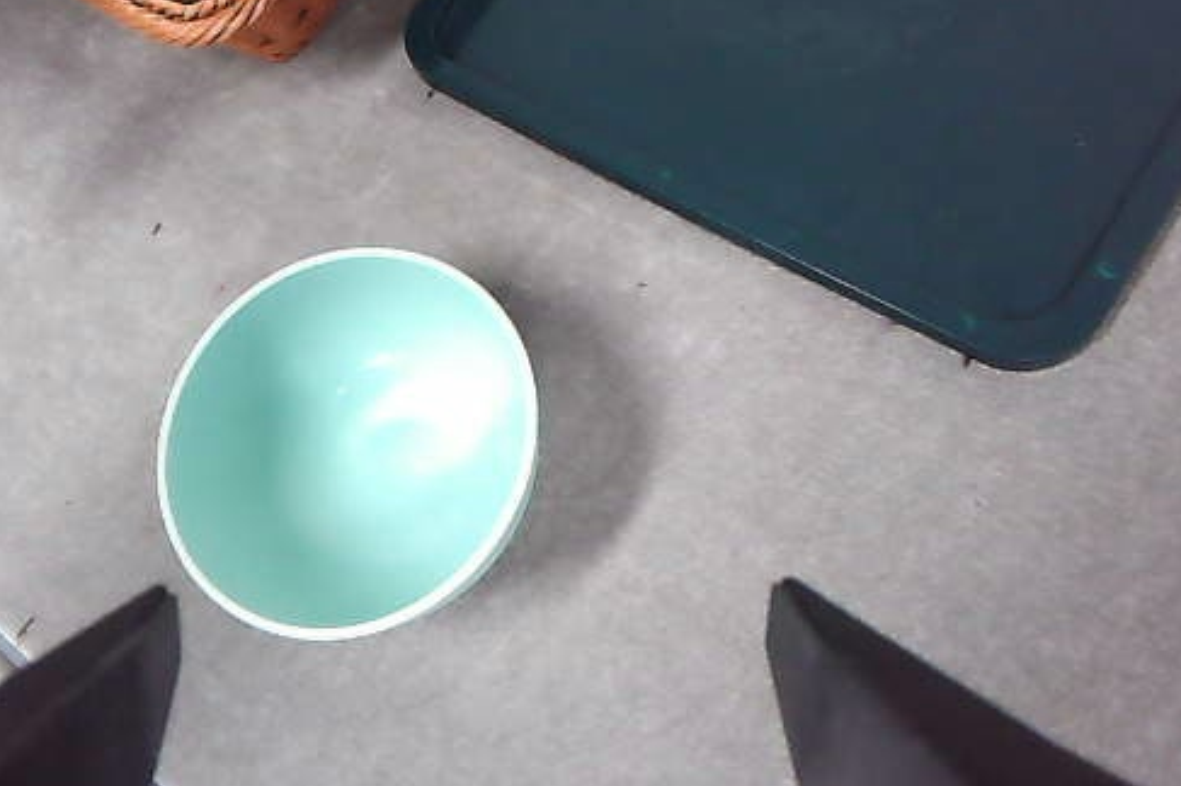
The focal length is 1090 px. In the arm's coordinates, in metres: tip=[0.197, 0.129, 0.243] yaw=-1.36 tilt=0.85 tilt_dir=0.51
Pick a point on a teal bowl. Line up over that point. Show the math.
Teal bowl: at (347, 437)
Where the gripper would land: (713, 766)
Offset right in the image: about -0.114 m
Offset up in the image: about 0.107 m
Image right, in the arm's axes = (cos(yaw), sin(yaw)) = (cos(-1.36), sin(-1.36)) = (0.209, -0.978)
Image up, in the arm's axes = (-sin(yaw), cos(yaw)) = (0.978, 0.209)
Move = offset right * image right + offset up * image up = -0.114 * (0.209, -0.978) + 0.107 * (0.978, 0.209) = (0.081, 0.134) m
Goal = tip + move = (0.197, 0.129) + (0.081, 0.134) = (0.278, 0.263) m
Distance to move = sqrt(0.081^2 + 0.134^2) = 0.157 m
Already lined up (within 0.02 m)? 0.157 >= 0.02, so no
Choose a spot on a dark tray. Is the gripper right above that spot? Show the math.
Dark tray: at (925, 69)
Where the gripper would land: (713, 766)
Offset right in the image: about 0.089 m
Offset up in the image: about 0.215 m
Image right, in the arm's axes = (cos(yaw), sin(yaw)) = (cos(-1.36), sin(-1.36)) = (0.209, -0.978)
Image up, in the arm's axes = (-sin(yaw), cos(yaw)) = (0.978, 0.209)
Move = offset right * image right + offset up * image up = 0.089 * (0.209, -0.978) + 0.215 * (0.978, 0.209) = (0.229, -0.042) m
Goal = tip + move = (0.197, 0.129) + (0.229, -0.042) = (0.426, 0.087) m
Distance to move = sqrt(0.229^2 + (-0.042)^2) = 0.233 m
Lined up (within 0.02 m)? 0.233 >= 0.02, so no
